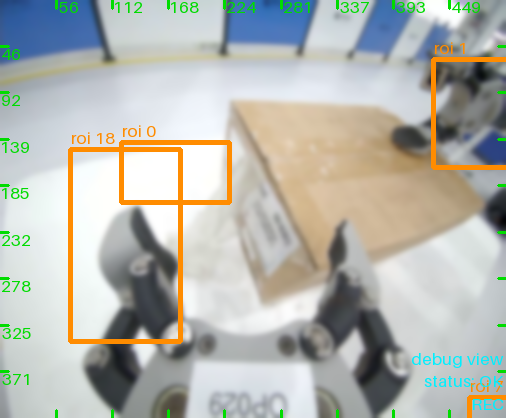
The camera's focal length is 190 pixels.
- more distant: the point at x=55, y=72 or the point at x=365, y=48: point at x=365, y=48
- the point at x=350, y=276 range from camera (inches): 3.1
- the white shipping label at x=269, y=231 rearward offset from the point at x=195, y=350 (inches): 5.7
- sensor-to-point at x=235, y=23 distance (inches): 90.1
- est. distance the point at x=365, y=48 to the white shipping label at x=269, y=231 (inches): 196.8
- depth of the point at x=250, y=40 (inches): 99.5
